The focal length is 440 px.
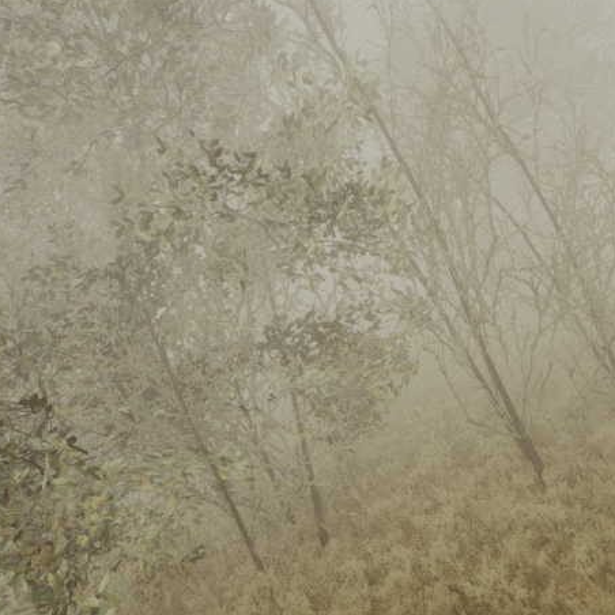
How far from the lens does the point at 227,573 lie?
790 centimetres

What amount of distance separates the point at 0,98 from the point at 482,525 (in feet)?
27.8

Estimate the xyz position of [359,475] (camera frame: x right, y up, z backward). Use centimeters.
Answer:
(111, -342, -903)

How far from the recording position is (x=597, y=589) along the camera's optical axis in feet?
15.6

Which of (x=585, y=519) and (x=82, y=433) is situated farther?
(x=82, y=433)

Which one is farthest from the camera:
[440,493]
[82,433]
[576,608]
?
[82,433]

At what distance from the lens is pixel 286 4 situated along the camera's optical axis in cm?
627

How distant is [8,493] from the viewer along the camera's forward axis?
4.82 m

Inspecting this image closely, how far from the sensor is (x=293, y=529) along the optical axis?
816cm

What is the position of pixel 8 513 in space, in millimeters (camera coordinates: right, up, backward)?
(-2994, -2067, -4713)

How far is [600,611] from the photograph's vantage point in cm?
415

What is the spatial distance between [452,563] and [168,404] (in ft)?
17.1

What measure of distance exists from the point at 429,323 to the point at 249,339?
11.2 ft

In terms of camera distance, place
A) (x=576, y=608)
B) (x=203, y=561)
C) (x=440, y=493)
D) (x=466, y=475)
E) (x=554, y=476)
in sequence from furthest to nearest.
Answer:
(x=203, y=561)
(x=466, y=475)
(x=440, y=493)
(x=554, y=476)
(x=576, y=608)

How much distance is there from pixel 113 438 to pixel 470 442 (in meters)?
6.50

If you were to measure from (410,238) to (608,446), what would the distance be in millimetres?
4503

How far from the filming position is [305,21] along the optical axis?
21.0 ft

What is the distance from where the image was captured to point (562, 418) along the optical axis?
8.07 metres

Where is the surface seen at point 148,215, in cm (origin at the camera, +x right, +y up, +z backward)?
(-203, 121, -575)

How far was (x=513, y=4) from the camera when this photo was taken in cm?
1703

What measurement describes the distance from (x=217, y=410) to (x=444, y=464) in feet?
14.1

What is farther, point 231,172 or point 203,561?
point 203,561

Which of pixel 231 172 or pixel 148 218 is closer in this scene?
pixel 231 172
